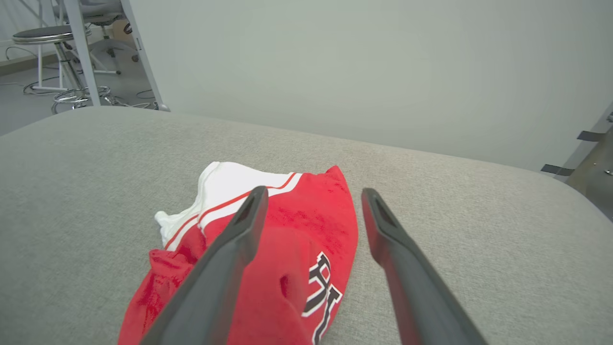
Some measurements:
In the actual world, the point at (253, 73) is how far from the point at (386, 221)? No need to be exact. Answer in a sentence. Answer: The point at (386, 221) lies at a distance from the point at (253, 73) of about 65 cm.
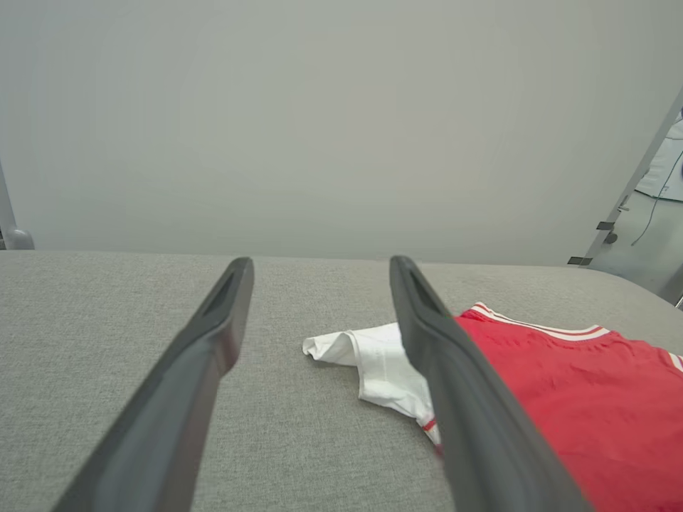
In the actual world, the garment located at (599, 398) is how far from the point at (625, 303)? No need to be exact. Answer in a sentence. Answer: The point at (625, 303) lies at a distance from the garment located at (599, 398) of about 28 cm.
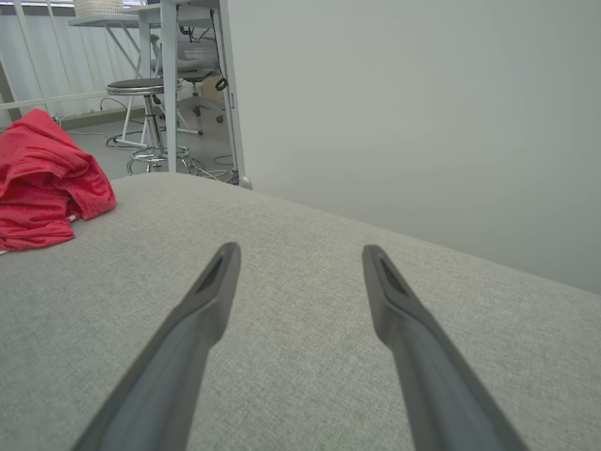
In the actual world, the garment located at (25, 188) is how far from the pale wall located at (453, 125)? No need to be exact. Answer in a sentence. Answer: The pale wall located at (453, 125) lies at a distance from the garment located at (25, 188) of about 57 cm.
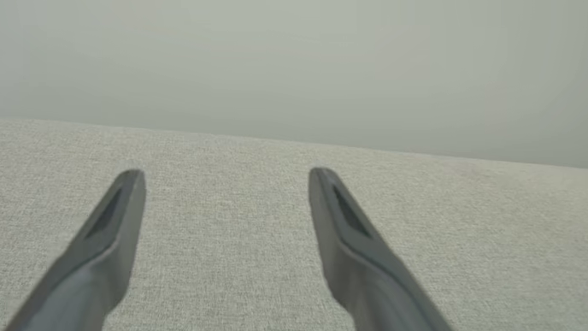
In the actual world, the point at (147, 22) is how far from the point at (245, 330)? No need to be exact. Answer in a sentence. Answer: The point at (245, 330) lies at a distance from the point at (147, 22) of about 50 cm.
